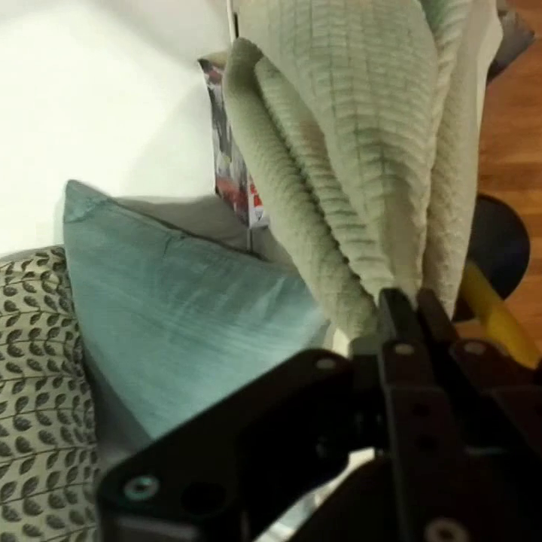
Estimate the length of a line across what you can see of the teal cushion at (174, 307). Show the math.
True size ≈ 22.0 cm
Edges: (130, 413), (204, 239)
Apparent size = sqrt((204 - 130)^2 + (413 - 239)^2) = 189 px
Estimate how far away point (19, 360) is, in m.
0.612
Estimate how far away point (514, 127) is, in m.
1.167
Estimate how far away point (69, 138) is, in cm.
64.3
